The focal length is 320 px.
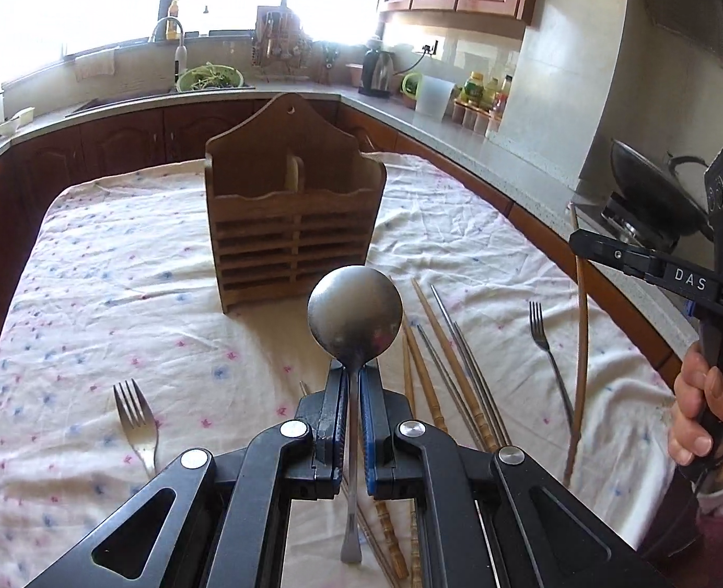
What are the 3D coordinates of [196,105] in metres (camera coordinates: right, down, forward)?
(-0.608, -0.700, 0.935)

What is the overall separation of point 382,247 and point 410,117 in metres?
0.77

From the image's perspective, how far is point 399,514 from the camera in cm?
18.2

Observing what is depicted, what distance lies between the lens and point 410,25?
1386 mm

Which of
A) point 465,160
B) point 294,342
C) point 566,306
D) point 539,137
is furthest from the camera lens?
point 539,137

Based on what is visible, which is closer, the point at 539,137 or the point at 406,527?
the point at 406,527

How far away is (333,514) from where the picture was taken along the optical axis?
0.576 feet

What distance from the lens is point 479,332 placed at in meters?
0.33

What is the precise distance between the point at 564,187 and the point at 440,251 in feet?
1.93

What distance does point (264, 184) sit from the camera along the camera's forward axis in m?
0.27

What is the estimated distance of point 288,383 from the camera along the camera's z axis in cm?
24.4

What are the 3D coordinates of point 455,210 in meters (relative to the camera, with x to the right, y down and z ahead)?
(0.169, -0.149, 0.551)

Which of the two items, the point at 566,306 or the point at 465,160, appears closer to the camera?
the point at 566,306

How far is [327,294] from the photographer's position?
0.366 ft

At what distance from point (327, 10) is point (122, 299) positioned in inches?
79.74

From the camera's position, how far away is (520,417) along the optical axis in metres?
0.26

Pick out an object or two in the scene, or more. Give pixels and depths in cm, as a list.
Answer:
- cloth-covered counter (103,276): 27.7 cm
- brown wooden slatted holder (293,234): 26.2 cm
- shiny round metal spoon (356,315): 10.6 cm

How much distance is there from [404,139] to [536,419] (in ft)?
2.81
